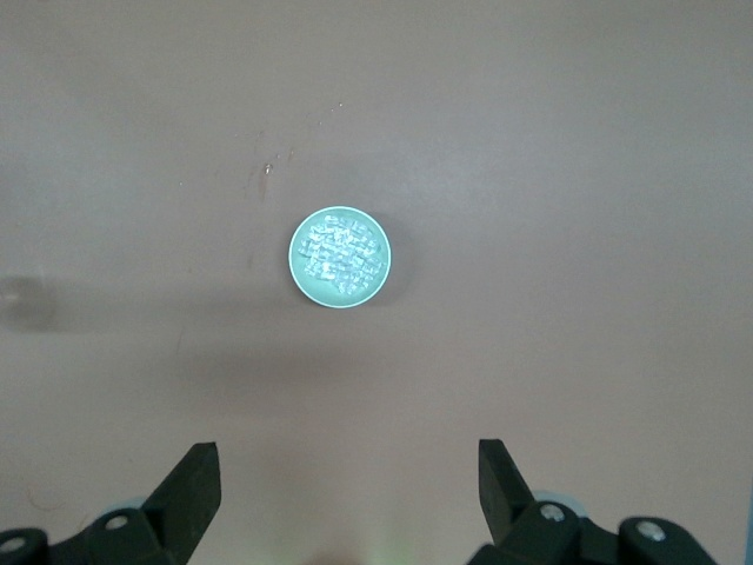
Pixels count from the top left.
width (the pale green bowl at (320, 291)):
13.8 centimeters
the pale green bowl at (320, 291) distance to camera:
63.3 centimeters
